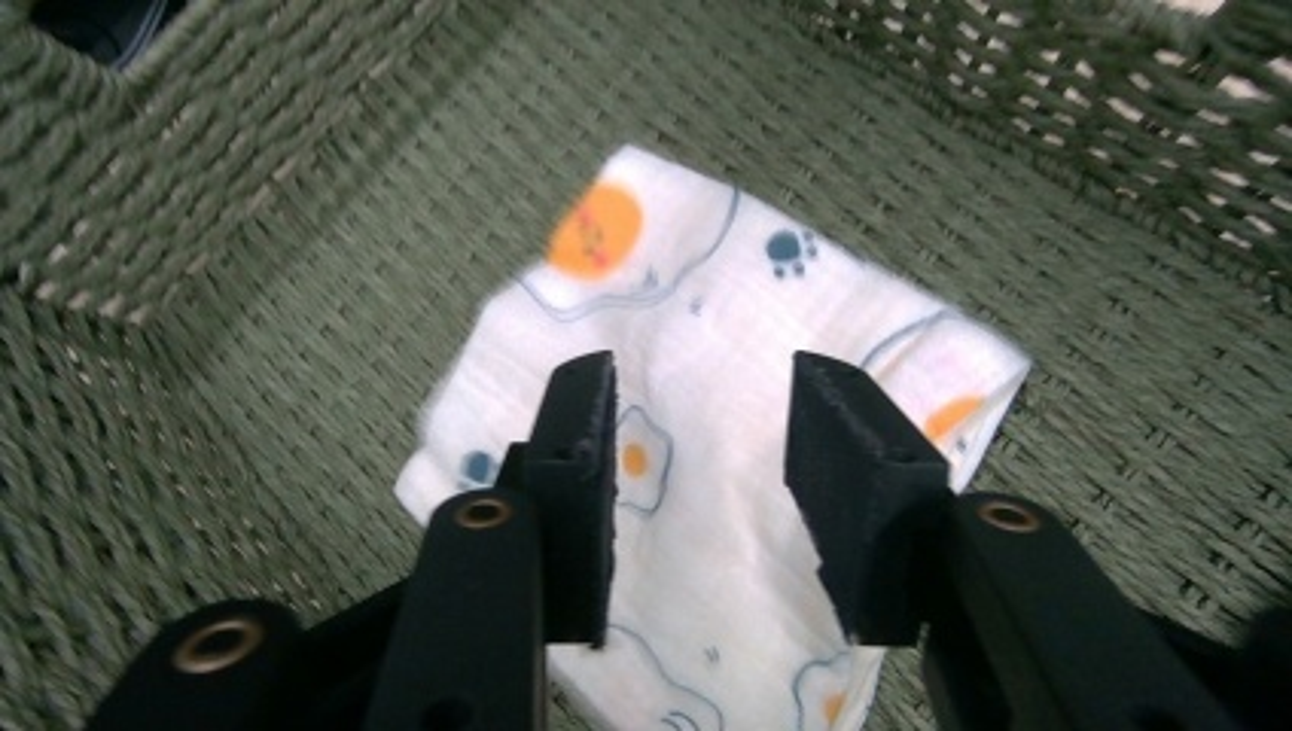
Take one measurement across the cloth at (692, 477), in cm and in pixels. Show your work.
Real size ≈ 15.5 cm
Edges: (573, 694), (822, 240)
Apparent size = √((822 − 573)² + (694 − 240)²) = 518 px
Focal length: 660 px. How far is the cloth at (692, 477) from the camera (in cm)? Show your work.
Depth = focal length × real size ÷ apparent size = 660 × 15.5 ÷ 518 = 19.7 cm
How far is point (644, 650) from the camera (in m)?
0.19
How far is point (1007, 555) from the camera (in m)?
0.06
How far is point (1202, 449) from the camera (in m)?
0.17
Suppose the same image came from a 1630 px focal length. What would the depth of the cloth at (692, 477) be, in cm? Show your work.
Depth = focal length × real size ÷ apparent size = 1630 × 15.5 ÷ 518 = 48.8 cm
